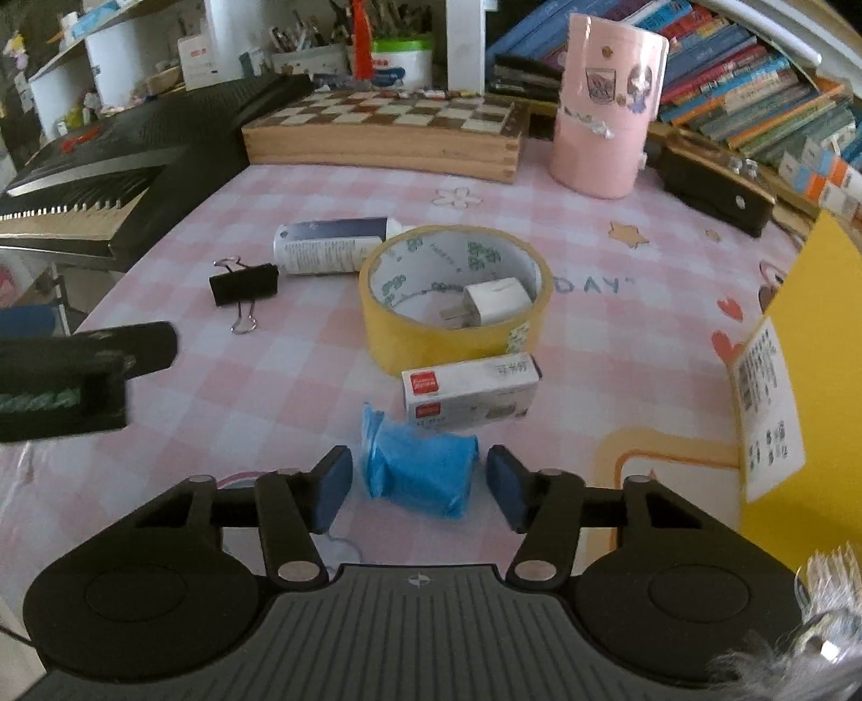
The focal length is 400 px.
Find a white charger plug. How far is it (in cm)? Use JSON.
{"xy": [493, 305], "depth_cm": 19.0}
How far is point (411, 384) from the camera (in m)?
0.158
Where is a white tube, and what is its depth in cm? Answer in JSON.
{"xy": [334, 246], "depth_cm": 23.1}
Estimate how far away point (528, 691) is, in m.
0.034
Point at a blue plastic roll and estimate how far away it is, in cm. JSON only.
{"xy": [417, 469], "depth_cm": 14.3}
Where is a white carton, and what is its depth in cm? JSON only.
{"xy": [470, 390], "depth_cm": 15.7}
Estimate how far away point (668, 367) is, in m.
0.196
